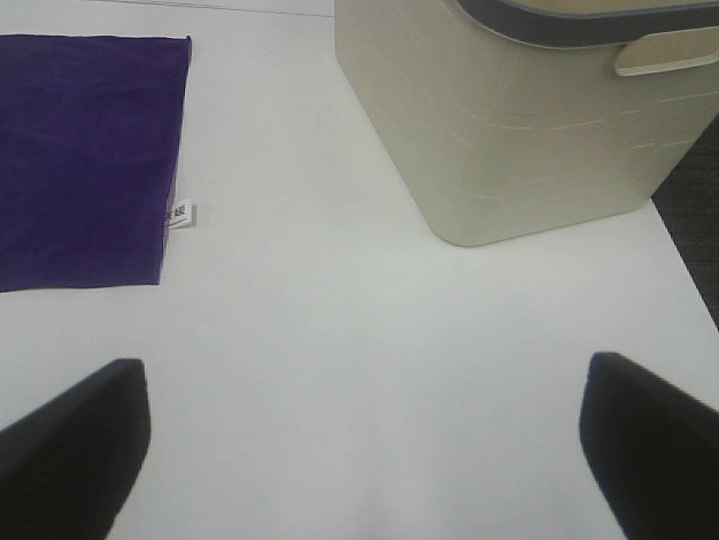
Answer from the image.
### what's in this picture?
a white tabletop with a dark purple cloth on the left and a beige plastic bin at the top right, with two dark gripper fingers at the bottom corners.

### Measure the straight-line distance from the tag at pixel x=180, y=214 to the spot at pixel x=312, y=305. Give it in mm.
134

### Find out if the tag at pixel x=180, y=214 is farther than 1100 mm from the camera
no

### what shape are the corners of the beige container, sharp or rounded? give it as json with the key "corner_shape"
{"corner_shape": "rounded"}

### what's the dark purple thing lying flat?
a piece of cloth

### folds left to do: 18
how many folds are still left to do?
there are 18 folds left to do.

